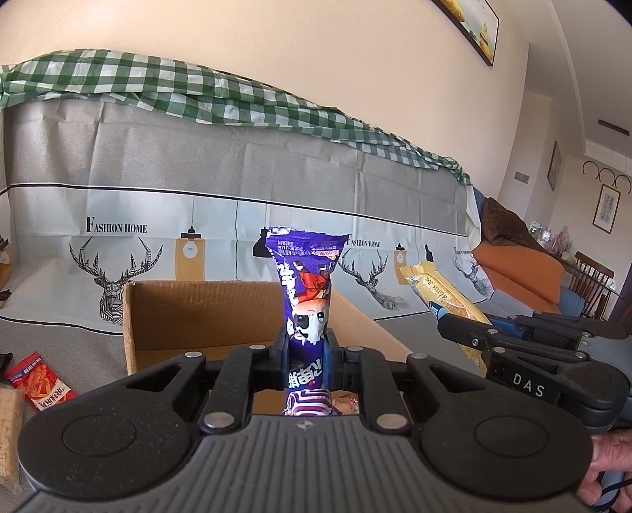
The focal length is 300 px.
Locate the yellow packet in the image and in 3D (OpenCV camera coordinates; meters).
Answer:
(450,299), at (0.106, 0.026, 0.198)

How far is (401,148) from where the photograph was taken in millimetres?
868

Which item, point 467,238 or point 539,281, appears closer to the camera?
point 539,281

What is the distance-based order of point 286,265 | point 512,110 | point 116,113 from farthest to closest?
1. point 512,110
2. point 116,113
3. point 286,265

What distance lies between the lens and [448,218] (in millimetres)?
1088

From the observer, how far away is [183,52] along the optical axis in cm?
52.9

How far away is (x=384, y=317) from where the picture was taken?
67.4 centimetres

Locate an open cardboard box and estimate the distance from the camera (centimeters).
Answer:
(197, 311), 33.9 centimeters

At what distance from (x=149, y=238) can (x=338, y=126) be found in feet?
1.74

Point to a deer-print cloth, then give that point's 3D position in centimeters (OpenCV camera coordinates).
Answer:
[236,205], at (-14.9, -12.3, 59.9)

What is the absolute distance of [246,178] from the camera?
23.75 inches

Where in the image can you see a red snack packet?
[40, 381]

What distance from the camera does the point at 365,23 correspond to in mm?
738

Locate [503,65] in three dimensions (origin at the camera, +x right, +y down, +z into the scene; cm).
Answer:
(124.9, -126.7, 122.7)

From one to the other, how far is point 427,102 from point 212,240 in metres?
1.03

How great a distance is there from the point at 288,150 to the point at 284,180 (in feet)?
0.24

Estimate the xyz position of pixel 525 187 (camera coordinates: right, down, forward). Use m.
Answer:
(2.253, -0.796, 2.342)

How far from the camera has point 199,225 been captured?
0.56 metres

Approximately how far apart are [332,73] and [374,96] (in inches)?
7.17

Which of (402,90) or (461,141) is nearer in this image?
(402,90)

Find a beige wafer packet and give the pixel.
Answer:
(8,434)

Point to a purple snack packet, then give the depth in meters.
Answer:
(306, 284), 0.122 meters

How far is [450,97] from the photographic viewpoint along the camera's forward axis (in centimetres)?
108.4
